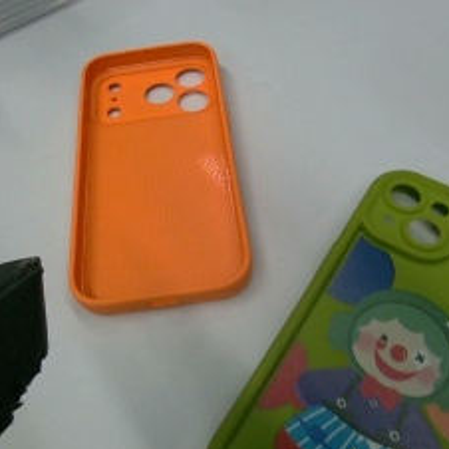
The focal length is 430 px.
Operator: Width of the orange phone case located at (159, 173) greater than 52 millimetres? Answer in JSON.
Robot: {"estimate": true}
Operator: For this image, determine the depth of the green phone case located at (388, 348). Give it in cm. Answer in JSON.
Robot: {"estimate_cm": 15.0}
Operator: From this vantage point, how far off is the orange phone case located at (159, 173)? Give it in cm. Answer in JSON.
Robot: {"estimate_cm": 21.2}
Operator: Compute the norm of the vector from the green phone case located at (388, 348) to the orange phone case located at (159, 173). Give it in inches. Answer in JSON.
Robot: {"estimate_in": 5.0}
